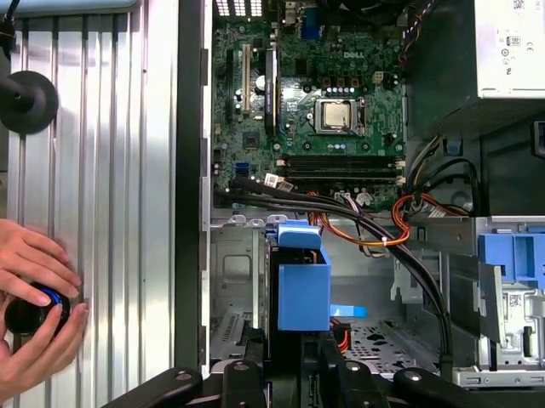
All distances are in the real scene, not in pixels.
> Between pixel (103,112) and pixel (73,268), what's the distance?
About 20.9 centimetres, straight-line.
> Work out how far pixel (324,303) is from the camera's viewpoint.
The depth is 12.8 centimetres.
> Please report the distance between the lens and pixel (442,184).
Roughly 44.2 centimetres from the viewpoint.
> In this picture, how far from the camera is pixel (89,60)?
About 44.8 centimetres.
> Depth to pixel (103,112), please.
44.5 centimetres or so.
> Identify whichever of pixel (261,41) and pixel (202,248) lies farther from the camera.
Pixel (261,41) lies farther out.
